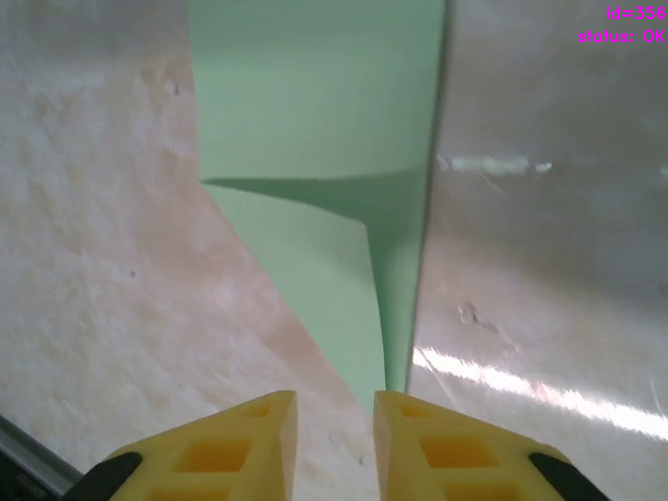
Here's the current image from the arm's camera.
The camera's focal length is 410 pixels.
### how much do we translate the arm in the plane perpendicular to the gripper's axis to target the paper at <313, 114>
left: 0.008 metres, then up: 0.054 metres

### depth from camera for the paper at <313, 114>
0.146 metres

